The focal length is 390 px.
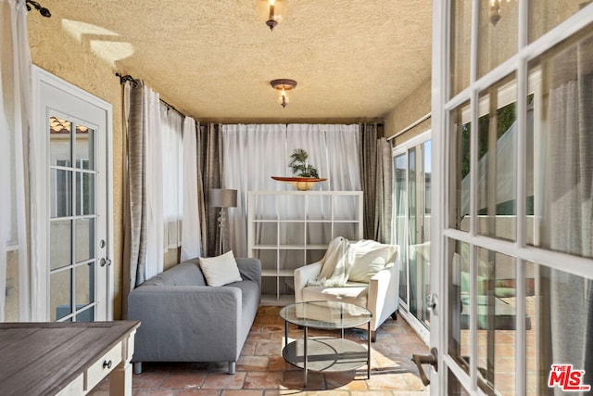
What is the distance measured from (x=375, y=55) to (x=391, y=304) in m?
2.56

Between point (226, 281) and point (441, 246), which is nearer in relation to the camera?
point (441, 246)

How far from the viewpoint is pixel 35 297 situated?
6.68 feet

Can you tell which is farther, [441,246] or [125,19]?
[125,19]

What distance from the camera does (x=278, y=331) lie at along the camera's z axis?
4.04 meters

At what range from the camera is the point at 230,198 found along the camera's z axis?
5.00 m

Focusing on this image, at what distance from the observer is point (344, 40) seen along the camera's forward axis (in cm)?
275

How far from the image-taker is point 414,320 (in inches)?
164

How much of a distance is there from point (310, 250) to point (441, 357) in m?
4.34

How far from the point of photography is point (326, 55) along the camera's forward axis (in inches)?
120

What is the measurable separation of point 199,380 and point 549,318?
2.84 metres

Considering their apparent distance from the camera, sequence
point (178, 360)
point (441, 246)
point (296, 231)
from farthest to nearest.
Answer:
point (296, 231) → point (178, 360) → point (441, 246)

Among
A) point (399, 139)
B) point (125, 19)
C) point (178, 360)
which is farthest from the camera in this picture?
point (399, 139)

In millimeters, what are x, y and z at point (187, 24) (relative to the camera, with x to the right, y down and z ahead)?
(-705, -1122, 2514)

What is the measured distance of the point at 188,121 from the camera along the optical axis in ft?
16.5

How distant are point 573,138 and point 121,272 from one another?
11.2ft

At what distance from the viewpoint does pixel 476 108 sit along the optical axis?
0.93 m

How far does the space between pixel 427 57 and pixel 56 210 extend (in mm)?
2919

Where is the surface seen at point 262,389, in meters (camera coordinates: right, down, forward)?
(-0.24, 1.38, 2.80)

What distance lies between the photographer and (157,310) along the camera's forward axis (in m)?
3.02

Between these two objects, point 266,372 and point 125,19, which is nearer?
point 125,19

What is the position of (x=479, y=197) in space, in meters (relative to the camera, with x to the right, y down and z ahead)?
(0.43, 0.00, 0.92)

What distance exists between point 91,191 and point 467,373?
2.81 m
